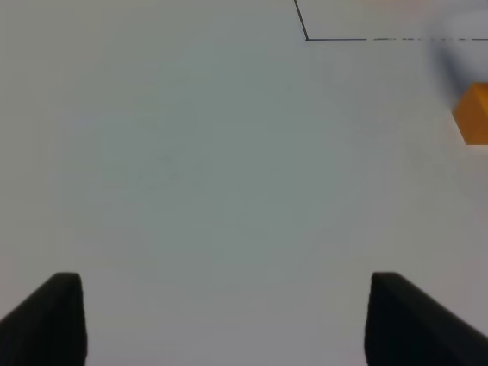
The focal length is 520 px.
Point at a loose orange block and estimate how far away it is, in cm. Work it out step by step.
Pixel: (472, 112)
Endpoints: (470, 85), (470, 144)
Apparent span = 144 - 85 = 59 px
True span ~ 4.3 cm
Depth = focal length * true span / apparent span = 520 * 4.3 / 59 = 37.9 cm
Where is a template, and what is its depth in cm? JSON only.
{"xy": [333, 16], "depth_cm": 46.8}
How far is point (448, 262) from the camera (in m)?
0.326
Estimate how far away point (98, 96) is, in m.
0.388
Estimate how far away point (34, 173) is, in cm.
34.2
